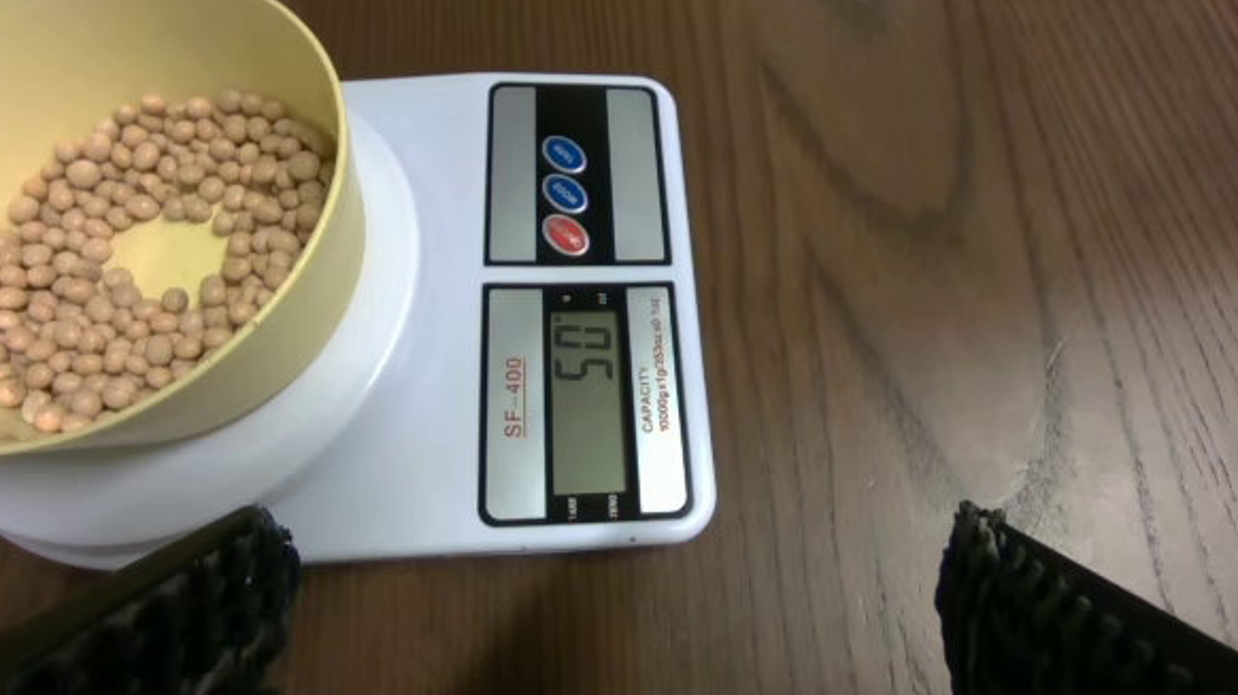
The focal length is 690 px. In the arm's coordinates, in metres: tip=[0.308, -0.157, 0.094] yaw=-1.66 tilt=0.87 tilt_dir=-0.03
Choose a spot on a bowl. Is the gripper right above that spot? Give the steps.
Bowl: at (88, 37)
Spot straight below the gripper: (642, 586)
Offset right in the picture ≈ -0.141 m
Offset up in the picture ≈ 0.129 m
Picture right, in the arm's axes = (cos(yaw), sin(yaw)) = (cos(-1.66), sin(-1.66)) = (-0.089, -0.996)
Picture up, in the arm's axes = (-sin(yaw), cos(yaw)) = (0.996, -0.089)
Move = offset right × picture right + offset up × picture up = -0.141 × (-0.089, -0.996) + 0.129 × (0.996, -0.089) = (0.141, 0.129) m
Target = tip + move = (0.308, -0.157) + (0.141, 0.129) = (0.449, -0.028) m
Length of the move = √(0.141² + 0.129²) = 0.191 m
Lined up (within 0.02 m)? 0.191 ≥ 0.02, so no
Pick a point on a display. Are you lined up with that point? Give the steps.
Display: at (588, 364)
Spot straight below the gripper: (642, 586)
Offset right in the picture ≈ -0.015 m
Offset up in the picture ≈ 0.058 m
Picture right, in the arm's axes = (cos(yaw), sin(yaw)) = (cos(-1.66), sin(-1.66)) = (-0.089, -0.996)
Picture up, in the arm's axes = (-sin(yaw), cos(yaw)) = (0.996, -0.089)
Move = offset right × picture right + offset up × picture up = -0.015 × (-0.089, -0.996) + 0.058 × (0.996, -0.089) = (0.059, 0.010) m
Target = tip + move = (0.308, -0.157) + (0.059, 0.010) = (0.367, -0.147) m
Length of the move = √(0.059² + 0.010²) = 0.060 m
Lined up (within 0.02 m)? 0.060 ≥ 0.02, so no
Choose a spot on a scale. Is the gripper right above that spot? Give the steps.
Scale: at (483, 428)
Spot straight below the gripper: (642, 586)
Offset right in the picture ≈ -0.042 m
Offset up in the picture ≈ 0.038 m
Picture right, in the arm's axes = (cos(yaw), sin(yaw)) = (cos(-1.66), sin(-1.66)) = (-0.089, -0.996)
Picture up, in the arm's axes = (-sin(yaw), cos(yaw)) = (0.996, -0.089)
Move = offset right × picture right + offset up × picture up = -0.042 × (-0.089, -0.996) + 0.038 × (0.996, -0.089) = (0.042, 0.038) m
Target = tip + move = (0.308, -0.157) + (0.042, 0.038) = (0.350, -0.119) m
Length of the move = √(0.042² + 0.038²) = 0.057 m
Lined up (within 0.02 m)? 0.057 ≥ 0.02, so no
